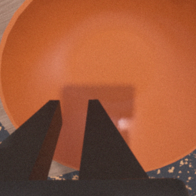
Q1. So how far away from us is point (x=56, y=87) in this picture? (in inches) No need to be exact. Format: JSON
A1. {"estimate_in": 8}

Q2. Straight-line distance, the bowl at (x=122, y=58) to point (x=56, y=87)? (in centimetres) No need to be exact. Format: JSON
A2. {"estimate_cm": 7}

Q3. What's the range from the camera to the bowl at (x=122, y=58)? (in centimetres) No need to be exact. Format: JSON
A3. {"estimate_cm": 19}

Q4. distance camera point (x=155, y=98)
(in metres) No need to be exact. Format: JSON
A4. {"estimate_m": 0.21}

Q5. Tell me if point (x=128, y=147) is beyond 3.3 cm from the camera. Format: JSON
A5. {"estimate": true}

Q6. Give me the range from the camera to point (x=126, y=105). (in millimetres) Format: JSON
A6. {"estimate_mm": 216}

